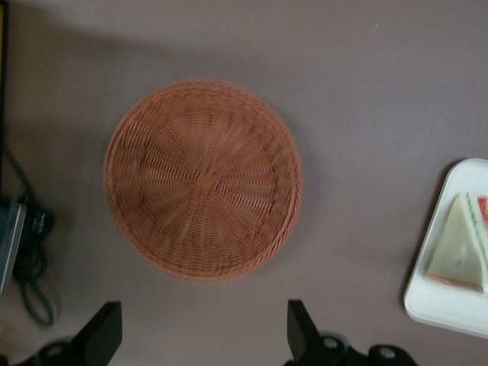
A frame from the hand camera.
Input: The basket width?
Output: ~290 millimetres
